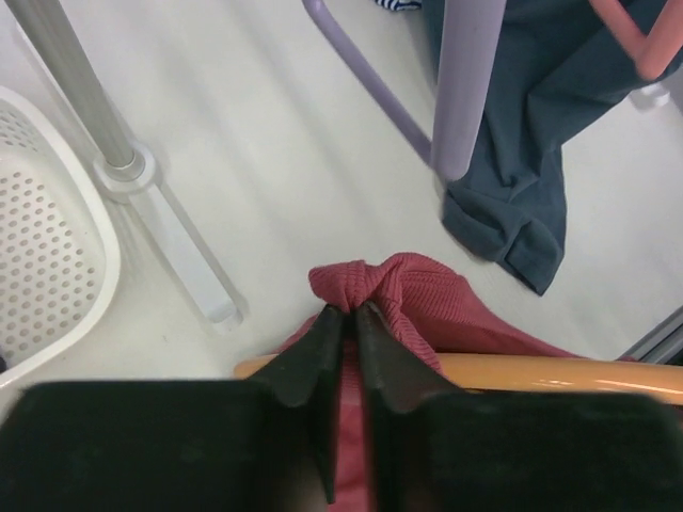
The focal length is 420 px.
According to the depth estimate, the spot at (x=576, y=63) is 40.8 cm from the camera.
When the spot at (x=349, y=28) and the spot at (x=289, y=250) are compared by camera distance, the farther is the spot at (x=349, y=28).
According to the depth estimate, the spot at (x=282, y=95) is 47.8 cm from the camera.
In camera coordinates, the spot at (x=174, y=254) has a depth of 39.4 cm.
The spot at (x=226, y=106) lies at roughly 46.0 cm from the camera.
